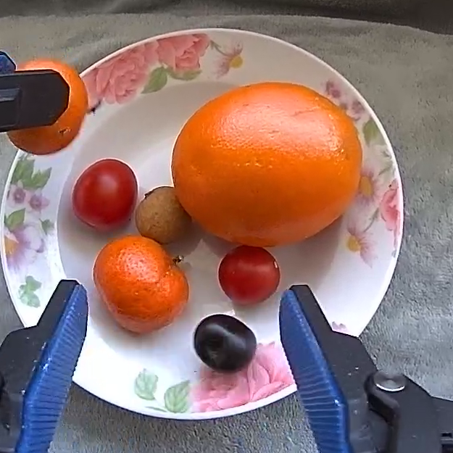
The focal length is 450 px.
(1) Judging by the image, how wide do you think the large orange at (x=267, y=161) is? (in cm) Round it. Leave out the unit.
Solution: 7
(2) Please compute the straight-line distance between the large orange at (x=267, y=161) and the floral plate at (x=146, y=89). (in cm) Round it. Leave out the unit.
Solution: 10
